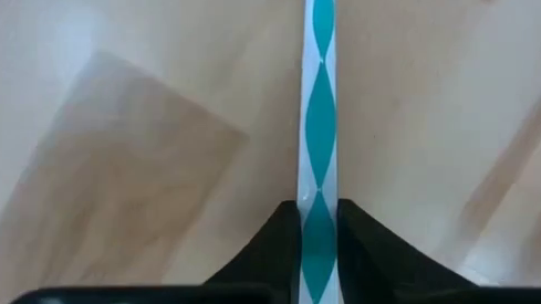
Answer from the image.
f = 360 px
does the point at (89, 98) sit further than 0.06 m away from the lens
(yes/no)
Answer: Yes.
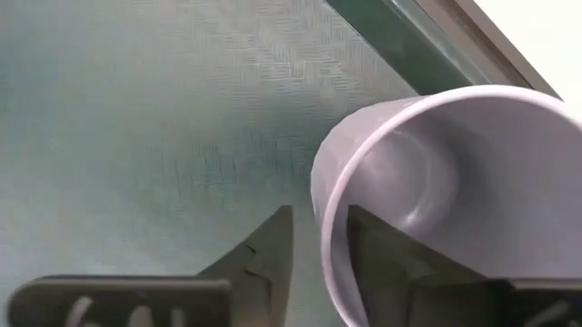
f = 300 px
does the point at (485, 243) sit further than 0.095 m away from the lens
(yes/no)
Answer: Yes.
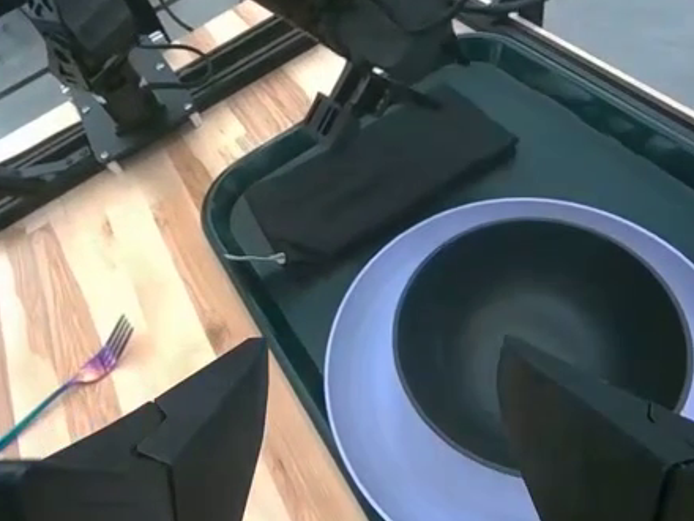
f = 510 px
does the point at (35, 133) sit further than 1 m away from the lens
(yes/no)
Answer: No.
